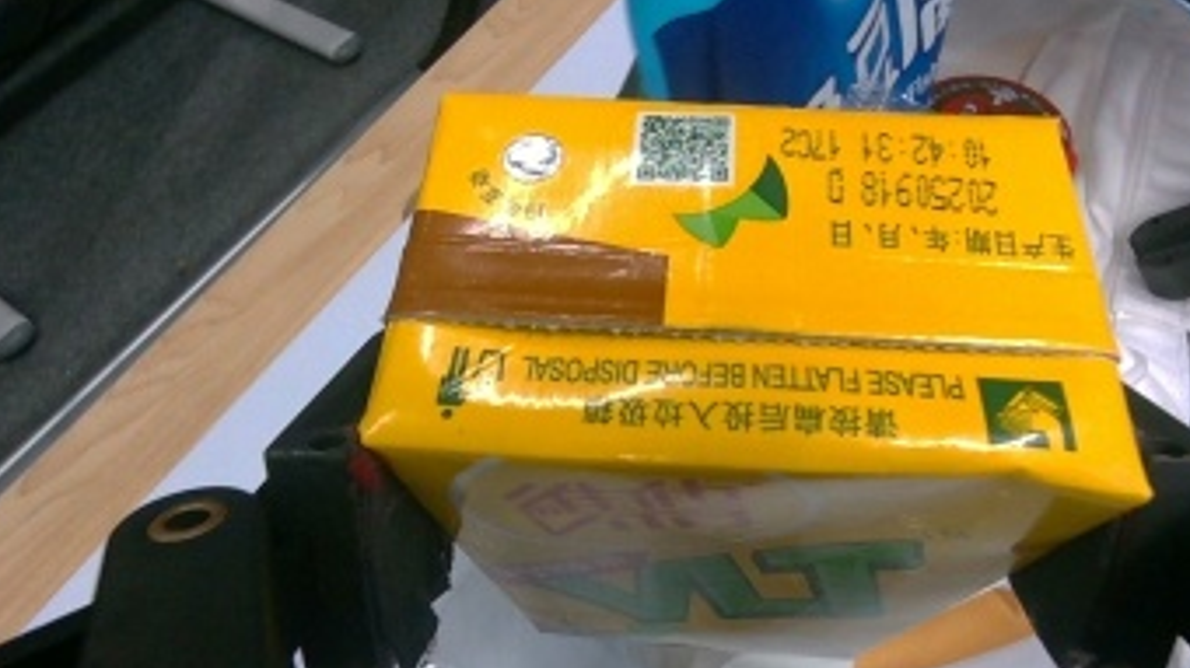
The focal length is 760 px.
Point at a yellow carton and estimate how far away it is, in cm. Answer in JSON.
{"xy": [747, 414], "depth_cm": 6.7}
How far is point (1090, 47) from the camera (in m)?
0.313
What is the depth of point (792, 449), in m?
0.066
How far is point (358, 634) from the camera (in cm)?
7.5
